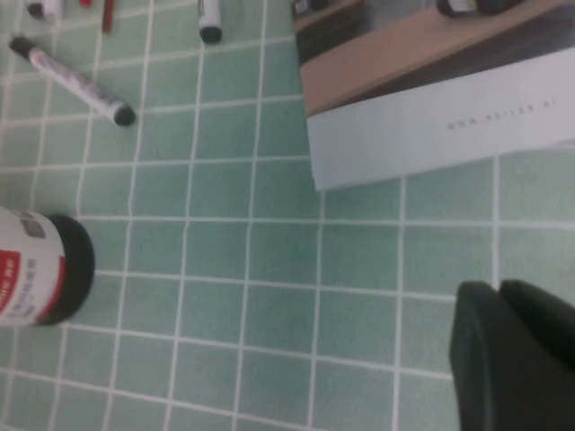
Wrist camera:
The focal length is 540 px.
Estimate the distance that separates the point at (80, 113) and the point at (482, 252). (Unit: m)
0.310 m
Give an estimate of the distance between the point at (81, 391) and the point at (515, 198). (Unit: m)
0.308 m
Can you tell how far the point at (205, 109) is from the camera? (Unit: m)
0.374 m
At what distance from the camera does the point at (482, 252) appear? (Unit: m)
0.285 m
i need the depth for the point at (81, 391)
(Unit: m)
0.383 m
Of the point at (515, 198) and the point at (80, 113), which has the smaller depth?
the point at (515, 198)
Depth check: is the point at (370, 356) in front of the point at (89, 286) from the camera's point of view?
yes
